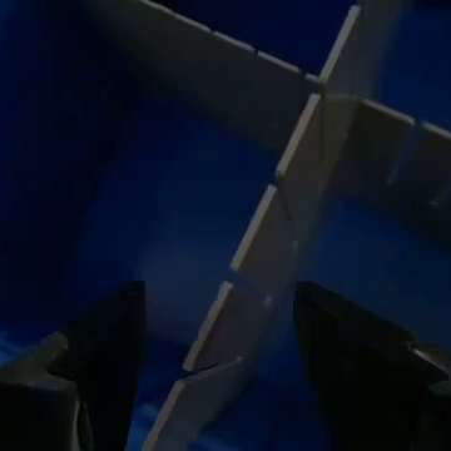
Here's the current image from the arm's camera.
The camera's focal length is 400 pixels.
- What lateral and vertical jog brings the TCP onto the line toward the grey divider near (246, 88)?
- Right 3.4 cm and up 4.7 cm
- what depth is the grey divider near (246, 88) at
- 28.1 cm
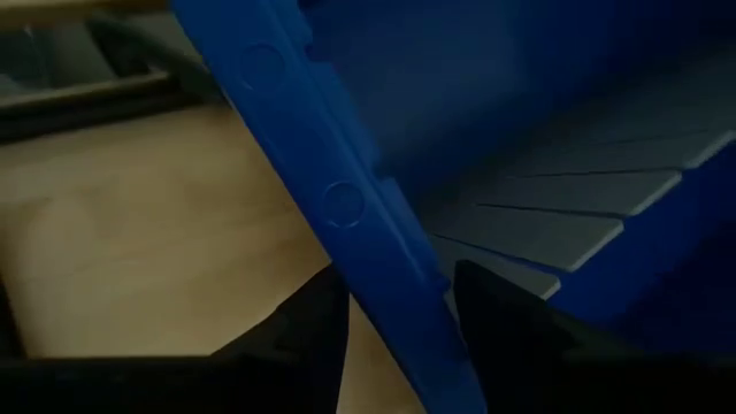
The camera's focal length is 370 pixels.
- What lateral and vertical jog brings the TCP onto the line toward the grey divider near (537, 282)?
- Right 4.0 cm and down 0.3 cm
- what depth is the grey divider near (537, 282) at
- 11.1 cm
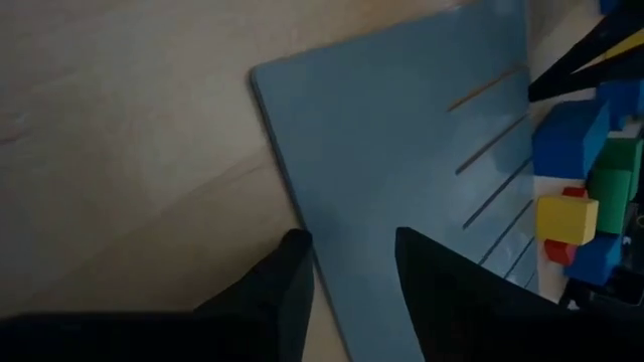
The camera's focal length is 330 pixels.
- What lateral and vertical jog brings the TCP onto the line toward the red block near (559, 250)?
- Right 18.3 cm and down 8.6 cm
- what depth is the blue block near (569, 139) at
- 20.8 cm
